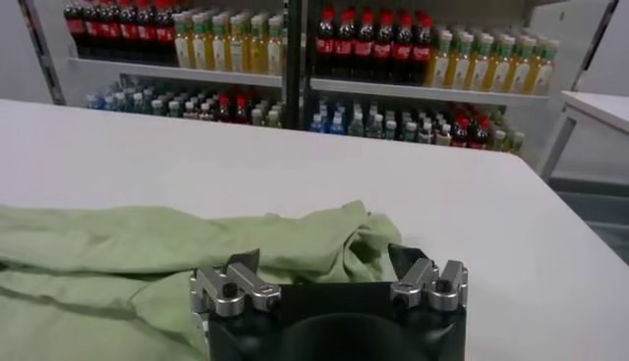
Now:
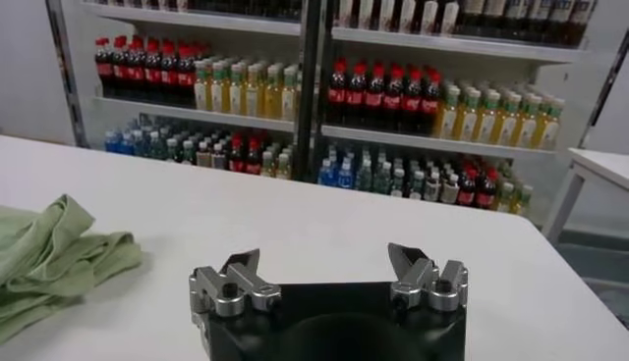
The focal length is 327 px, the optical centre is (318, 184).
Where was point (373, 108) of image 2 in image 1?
[364, 58]
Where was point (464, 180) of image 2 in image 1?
[456, 129]
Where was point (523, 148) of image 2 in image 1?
[516, 94]
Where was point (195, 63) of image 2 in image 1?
[173, 16]
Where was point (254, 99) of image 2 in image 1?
[238, 53]
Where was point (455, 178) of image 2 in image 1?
[447, 127]
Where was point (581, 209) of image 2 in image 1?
[572, 155]
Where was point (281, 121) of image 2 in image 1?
[268, 76]
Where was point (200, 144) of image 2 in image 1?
[187, 104]
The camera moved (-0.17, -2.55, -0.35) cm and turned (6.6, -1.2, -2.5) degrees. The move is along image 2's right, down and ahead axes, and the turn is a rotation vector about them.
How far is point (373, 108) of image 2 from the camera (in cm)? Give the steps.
Same point in image 1: (364, 58)
Lens distortion: small
Corrected for the turn = (364, 58) rotated by (-6.6, 1.2, 2.5) degrees = (374, 101)
Disparity in y = 101 - 108 = -7 px, too small to triangulate
Depth ≈ 128.1 cm
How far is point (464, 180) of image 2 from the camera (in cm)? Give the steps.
Same point in image 1: (456, 129)
Lens distortion: small
Corrected for the turn = (456, 129) rotated by (-6.6, 1.2, 2.5) degrees = (464, 173)
Disparity in y = 173 - 180 = -7 px, too small to triangulate
Depth ≈ 130.7 cm
